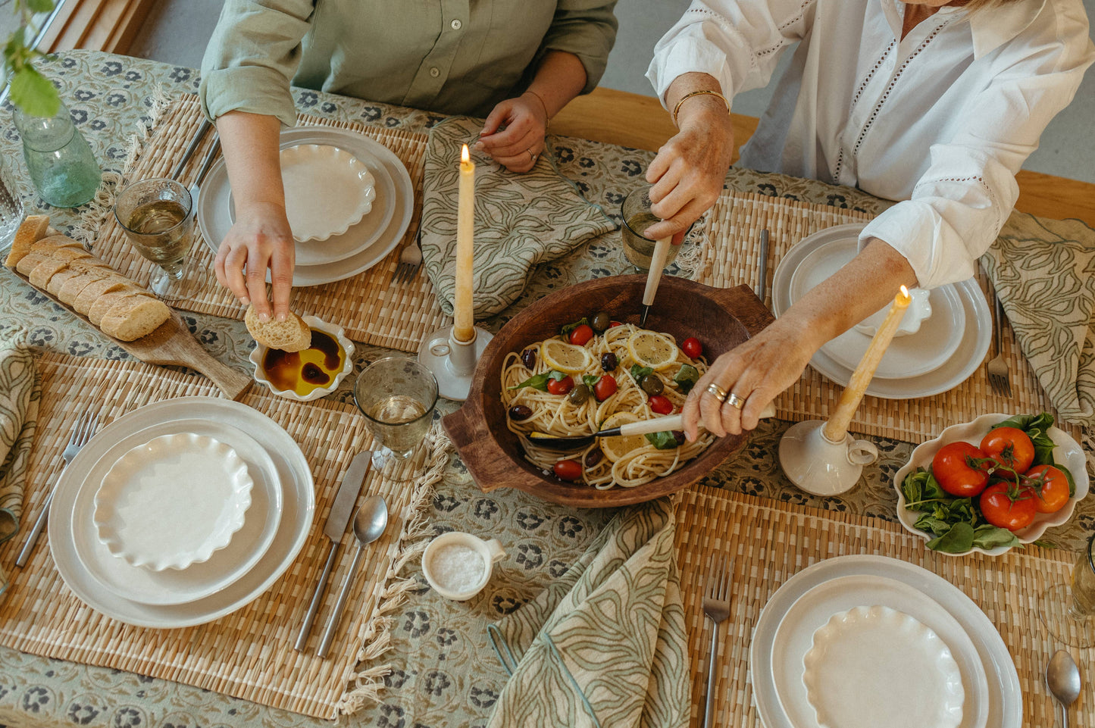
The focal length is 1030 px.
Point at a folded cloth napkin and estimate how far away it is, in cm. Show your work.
Location: (501, 218)
Endpoints: (423, 183), (568, 251)
Size in pixels = sqrt((568 - 423)**2 + (251 - 183)**2) = 160 px
Real size ~ 18.2 cm
Distance = focal length * real size / size in pixels = 1030 * 18.2 / 160 = 117.2 cm
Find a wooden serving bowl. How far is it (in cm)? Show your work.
Location: (574, 304)
Endpoints: (465, 459), (751, 292)
Size in pixels = sqrt((751 - 465)**2 + (459 - 292)**2) = 331 px
Real size ~ 32.8 cm
Distance = focal length * real size / size in pixels = 1030 * 32.8 / 331 = 102.1 cm
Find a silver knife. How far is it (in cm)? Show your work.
Location: (336, 533)
Endpoints: (299, 649), (363, 450)
Size in pixels = sqrt((363 - 299)**2 + (649 - 450)**2) = 209 px
Real size ~ 20.2 cm
Distance = focal length * real size / size in pixels = 1030 * 20.2 / 209 = 99.6 cm
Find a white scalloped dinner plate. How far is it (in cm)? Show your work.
Location: (239, 587)
Endpoints: (53, 558), (309, 469)
Size in pixels = sqrt((309 - 53)**2 + (558 - 469)**2) = 271 px
Real size ~ 25.6 cm
Distance = focal length * real size / size in pixels = 1030 * 25.6 / 271 = 97.3 cm
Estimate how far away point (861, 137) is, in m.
1.327
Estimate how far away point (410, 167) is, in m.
1.233
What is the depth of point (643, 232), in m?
1.123
